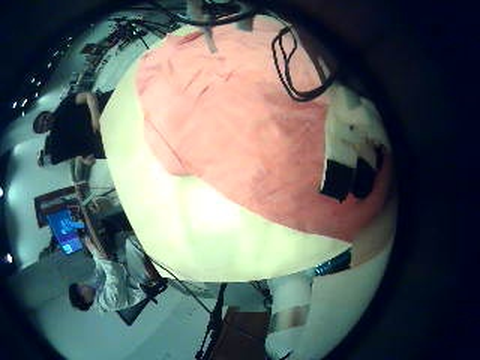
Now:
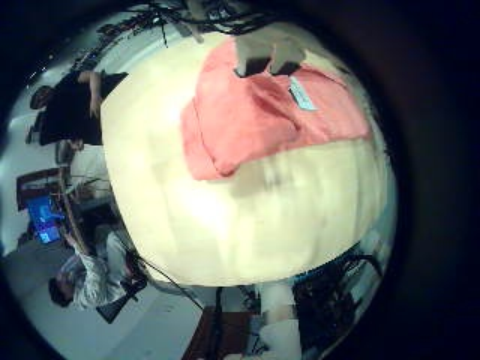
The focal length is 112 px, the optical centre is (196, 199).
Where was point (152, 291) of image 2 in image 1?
[173, 293]
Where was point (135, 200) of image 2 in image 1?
[136, 198]
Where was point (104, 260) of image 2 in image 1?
[124, 264]
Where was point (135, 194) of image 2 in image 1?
[135, 193]
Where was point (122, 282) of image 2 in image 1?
[141, 285]
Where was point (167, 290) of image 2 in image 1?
[187, 291]
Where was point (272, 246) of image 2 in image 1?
[276, 233]
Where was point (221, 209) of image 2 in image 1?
[208, 194]
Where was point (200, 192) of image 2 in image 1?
[186, 180]
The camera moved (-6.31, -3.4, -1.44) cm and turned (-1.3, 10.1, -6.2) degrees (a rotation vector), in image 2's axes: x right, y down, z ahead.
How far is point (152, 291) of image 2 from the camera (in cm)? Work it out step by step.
Same point in image 1: (173, 293)
Lens distortion: too large to triangulate
Depth by eye ≈ 154.5 cm
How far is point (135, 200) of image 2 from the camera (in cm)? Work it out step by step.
Same point in image 1: (136, 198)
Lens distortion: small
Without the rotation = (136, 198) rotated by (1.3, -10.1, 6.2) degrees = (108, 187)
Shift in x = 108 − 135 = -27 px
Pixels from centre = 108 − 196 = -88 px
Depth = (focal length × move right − pixels from centre × move ahead) ÷ shift = (112 × (-6.31) − (-88) × (-1.44)) ÷ (-27) = (-706.72 − 126.72) ÷ (-27) = -833.44 ÷ (-27) = 30.9 cm
